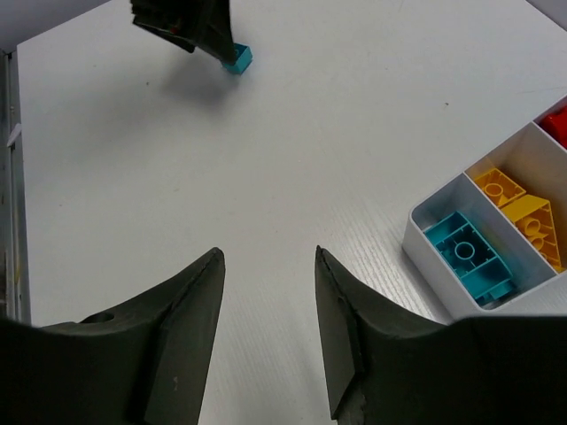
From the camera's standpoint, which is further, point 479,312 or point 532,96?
point 532,96

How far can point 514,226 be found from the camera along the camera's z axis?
237 mm

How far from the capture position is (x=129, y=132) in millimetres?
475

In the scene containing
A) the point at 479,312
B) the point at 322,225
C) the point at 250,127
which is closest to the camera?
the point at 479,312

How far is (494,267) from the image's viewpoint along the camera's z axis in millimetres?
251

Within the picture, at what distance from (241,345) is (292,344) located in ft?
0.163

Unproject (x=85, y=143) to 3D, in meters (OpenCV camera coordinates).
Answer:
(-0.279, -0.104, 0.484)

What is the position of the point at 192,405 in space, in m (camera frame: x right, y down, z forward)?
(-0.027, 0.055, 0.100)

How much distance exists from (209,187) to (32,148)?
0.992 ft

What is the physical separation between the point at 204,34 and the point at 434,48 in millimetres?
282

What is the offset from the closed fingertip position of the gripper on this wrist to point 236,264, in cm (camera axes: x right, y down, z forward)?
(-4.3, 3.2, 21.6)

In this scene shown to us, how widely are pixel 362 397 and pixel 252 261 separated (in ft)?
0.979

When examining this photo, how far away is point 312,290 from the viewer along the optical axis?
0.338 meters

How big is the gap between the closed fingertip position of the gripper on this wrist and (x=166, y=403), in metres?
0.079

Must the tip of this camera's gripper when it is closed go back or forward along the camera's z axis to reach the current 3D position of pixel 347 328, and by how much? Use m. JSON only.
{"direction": "back", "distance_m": 0.073}

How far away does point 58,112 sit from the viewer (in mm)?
524

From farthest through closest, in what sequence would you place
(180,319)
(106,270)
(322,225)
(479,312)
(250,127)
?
(250,127) > (106,270) > (322,225) > (479,312) > (180,319)

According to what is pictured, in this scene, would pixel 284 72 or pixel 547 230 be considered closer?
pixel 547 230

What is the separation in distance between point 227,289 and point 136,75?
37.1 cm

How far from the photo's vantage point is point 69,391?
0.048 metres

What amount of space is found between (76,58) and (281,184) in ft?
1.471

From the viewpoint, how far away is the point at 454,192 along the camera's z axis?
280mm

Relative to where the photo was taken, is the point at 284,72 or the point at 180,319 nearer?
the point at 180,319

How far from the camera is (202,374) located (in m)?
0.112

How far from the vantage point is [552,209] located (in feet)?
0.857

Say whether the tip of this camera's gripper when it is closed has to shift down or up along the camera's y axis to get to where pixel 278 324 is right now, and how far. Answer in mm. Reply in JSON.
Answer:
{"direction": "down", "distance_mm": 85}

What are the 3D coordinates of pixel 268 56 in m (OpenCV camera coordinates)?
(-0.021, -0.226, 0.482)
